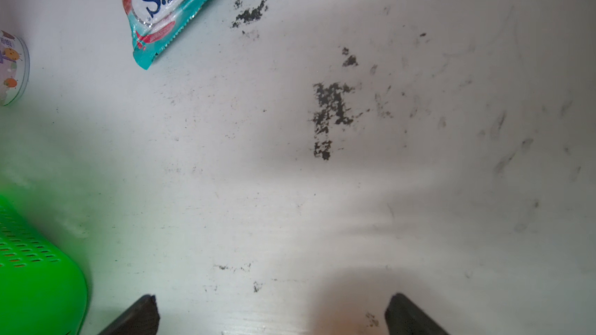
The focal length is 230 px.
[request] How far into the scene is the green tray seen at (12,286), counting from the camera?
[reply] Approx. 165 millimeters
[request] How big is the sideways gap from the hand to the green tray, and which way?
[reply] Left: 184 millimeters
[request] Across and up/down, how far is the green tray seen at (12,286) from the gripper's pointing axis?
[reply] Left: 184 millimeters and down: 53 millimeters
